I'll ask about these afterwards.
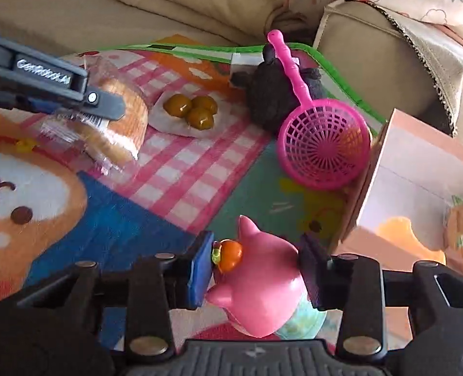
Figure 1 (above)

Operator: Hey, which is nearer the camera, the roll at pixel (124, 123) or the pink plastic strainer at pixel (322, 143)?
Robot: roll
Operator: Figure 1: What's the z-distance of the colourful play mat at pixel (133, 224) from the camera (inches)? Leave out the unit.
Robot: 9.6
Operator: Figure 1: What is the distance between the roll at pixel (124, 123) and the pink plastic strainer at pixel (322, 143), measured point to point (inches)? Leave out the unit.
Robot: 7.1
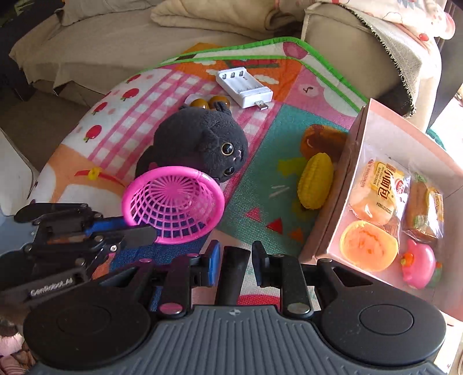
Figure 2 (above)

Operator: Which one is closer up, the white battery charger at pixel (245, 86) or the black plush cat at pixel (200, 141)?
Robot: black plush cat
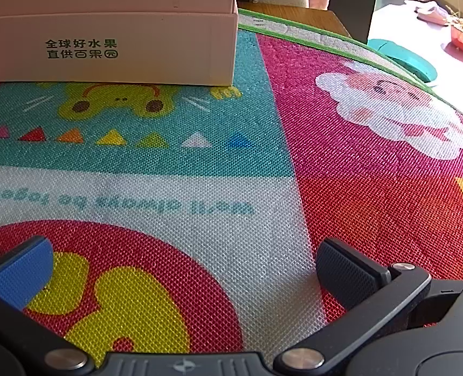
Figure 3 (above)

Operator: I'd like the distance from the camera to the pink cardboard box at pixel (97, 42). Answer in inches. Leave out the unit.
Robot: 9.1
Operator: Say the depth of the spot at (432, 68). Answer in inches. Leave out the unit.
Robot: 51.7
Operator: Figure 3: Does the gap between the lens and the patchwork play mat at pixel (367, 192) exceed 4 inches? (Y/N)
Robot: Y.
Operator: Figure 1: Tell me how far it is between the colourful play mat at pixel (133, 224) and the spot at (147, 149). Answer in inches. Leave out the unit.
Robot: 3.4
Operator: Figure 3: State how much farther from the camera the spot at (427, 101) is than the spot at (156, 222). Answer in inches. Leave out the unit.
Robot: 4.1
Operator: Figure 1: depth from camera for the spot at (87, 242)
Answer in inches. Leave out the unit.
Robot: 8.8
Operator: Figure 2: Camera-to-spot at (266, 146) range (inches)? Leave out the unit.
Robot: 10.9
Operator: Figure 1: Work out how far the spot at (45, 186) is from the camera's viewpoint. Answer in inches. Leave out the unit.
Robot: 9.7
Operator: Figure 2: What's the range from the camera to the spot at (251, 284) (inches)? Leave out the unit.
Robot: 8.0
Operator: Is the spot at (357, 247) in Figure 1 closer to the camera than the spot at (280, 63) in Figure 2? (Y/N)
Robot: Y.
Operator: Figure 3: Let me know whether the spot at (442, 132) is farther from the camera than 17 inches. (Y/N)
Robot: N.
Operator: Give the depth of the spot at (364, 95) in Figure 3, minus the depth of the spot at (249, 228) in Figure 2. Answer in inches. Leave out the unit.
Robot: 1.4
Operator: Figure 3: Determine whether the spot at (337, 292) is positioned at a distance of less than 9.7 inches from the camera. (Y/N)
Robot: Y.
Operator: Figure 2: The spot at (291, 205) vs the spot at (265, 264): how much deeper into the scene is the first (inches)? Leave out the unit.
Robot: 5.8
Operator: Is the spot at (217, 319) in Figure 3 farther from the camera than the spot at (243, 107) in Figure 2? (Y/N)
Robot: N.
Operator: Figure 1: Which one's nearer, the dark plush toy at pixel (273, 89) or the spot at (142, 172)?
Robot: spot at (142, 172)
